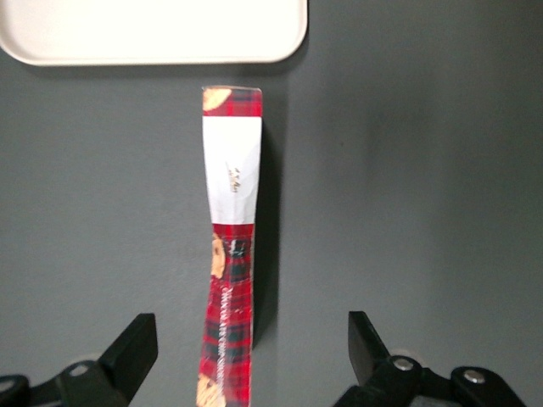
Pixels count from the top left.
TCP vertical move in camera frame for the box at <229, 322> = down
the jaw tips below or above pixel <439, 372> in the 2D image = above
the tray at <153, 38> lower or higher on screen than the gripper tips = higher
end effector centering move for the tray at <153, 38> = 93mm left, 178mm up
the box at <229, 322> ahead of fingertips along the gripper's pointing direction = 58mm
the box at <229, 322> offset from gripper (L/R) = 18mm left
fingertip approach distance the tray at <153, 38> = 155mm
